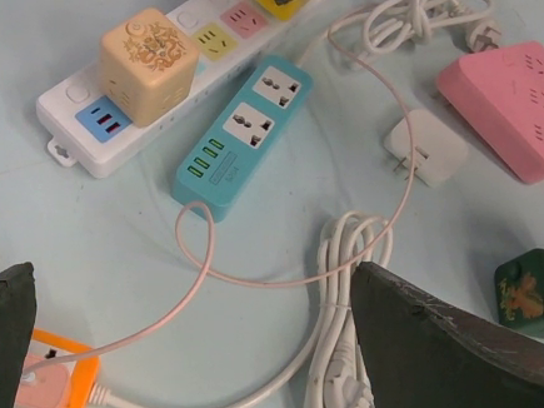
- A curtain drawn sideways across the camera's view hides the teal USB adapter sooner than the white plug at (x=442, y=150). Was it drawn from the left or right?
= left
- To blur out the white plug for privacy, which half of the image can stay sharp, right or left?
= left
